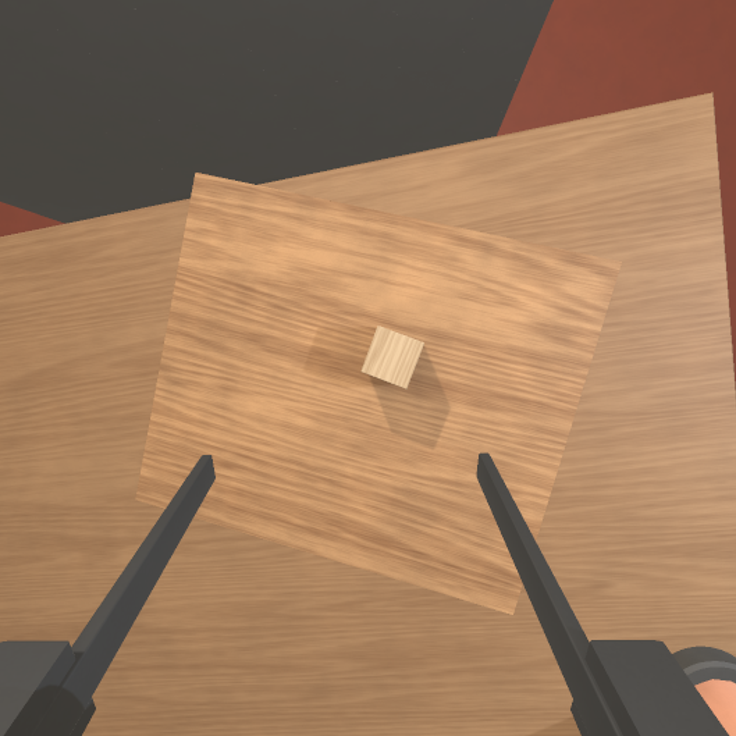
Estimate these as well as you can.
- the spot at <401, 373> vs the spot at <226, 231> closest: spot at <401, 373>
- the spot at <722, 91> depth estimate (m): 1.185
- camera-to-spot at <160, 628> distance (m): 0.437
